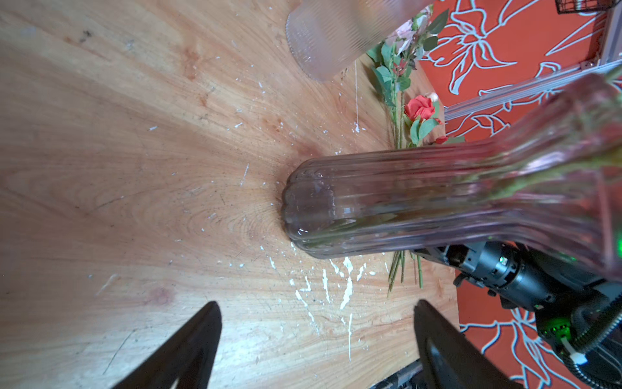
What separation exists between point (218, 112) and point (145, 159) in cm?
6.8

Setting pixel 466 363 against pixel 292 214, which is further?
pixel 292 214

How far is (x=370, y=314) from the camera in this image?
0.318m

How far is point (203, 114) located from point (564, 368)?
90.6 cm

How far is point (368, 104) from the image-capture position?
0.393m

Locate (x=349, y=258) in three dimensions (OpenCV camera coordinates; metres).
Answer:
(0.047, 0.092, 0.301)

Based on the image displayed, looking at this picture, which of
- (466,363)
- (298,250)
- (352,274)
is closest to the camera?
(466,363)

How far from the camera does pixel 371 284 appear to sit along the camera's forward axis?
1.082 ft

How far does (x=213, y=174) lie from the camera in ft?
0.596

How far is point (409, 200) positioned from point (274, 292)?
0.147 m

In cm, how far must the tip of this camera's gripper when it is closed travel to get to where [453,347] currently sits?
5.1

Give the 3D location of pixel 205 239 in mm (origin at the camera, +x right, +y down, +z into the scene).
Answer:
(-87, 38, 171)

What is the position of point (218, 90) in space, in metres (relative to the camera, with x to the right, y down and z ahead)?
(-0.087, -0.080, 0.194)

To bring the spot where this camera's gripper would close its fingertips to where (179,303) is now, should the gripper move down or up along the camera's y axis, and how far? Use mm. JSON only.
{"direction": "down", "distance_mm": 26}

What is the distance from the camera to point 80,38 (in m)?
0.134

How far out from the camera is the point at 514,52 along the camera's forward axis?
2.047 ft

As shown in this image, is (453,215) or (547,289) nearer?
(453,215)

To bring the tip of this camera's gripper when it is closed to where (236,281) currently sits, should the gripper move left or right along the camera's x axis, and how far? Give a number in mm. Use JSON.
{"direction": "left", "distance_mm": 66}

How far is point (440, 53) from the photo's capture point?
0.652m

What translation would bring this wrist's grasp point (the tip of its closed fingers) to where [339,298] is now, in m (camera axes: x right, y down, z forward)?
(0.031, 0.080, 0.181)

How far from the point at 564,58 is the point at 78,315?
1065 mm

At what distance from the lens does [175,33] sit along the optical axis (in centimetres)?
17.3

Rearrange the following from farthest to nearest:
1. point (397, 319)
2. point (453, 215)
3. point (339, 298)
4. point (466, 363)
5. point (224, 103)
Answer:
1. point (397, 319)
2. point (339, 298)
3. point (224, 103)
4. point (453, 215)
5. point (466, 363)

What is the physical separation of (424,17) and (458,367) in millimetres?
602

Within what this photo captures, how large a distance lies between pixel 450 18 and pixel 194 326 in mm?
769

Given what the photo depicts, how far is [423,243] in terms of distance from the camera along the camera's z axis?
0.188 m

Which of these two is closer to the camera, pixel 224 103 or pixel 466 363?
pixel 466 363
